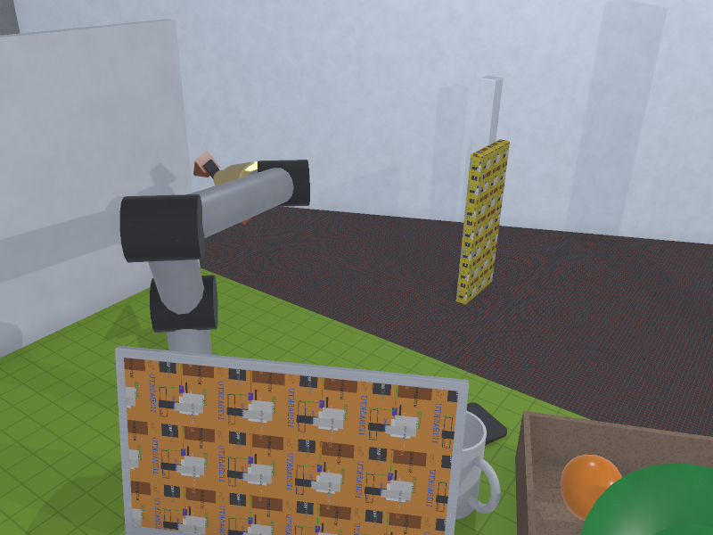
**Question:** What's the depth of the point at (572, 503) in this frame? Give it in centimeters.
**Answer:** about 66.7 centimeters

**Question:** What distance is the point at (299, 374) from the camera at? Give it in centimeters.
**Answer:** about 61.8 centimeters

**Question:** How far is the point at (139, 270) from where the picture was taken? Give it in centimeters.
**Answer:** about 117.0 centimeters

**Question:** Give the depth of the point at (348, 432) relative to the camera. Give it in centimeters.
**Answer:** about 62.7 centimeters

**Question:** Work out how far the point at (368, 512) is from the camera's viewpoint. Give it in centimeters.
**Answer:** about 64.7 centimeters

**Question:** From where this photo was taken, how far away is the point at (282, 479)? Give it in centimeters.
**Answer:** about 65.0 centimeters

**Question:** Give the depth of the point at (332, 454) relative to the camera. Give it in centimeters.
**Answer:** about 63.6 centimeters

